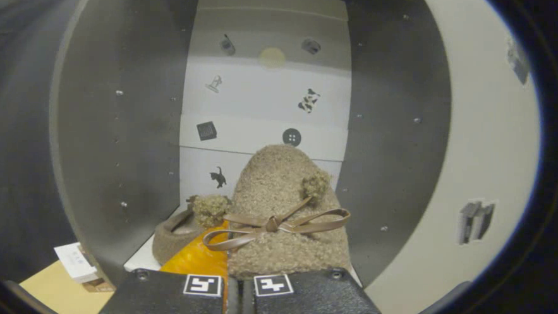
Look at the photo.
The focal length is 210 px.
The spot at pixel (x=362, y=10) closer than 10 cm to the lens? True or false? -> False.
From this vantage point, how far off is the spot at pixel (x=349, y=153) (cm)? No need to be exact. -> 40 cm.
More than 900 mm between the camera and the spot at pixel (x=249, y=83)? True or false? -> False.
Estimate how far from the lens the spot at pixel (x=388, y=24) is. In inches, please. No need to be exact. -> 8 in.
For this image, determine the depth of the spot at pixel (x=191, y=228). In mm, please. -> 290 mm.
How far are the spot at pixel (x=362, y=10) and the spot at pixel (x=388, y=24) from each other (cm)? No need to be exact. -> 12 cm.
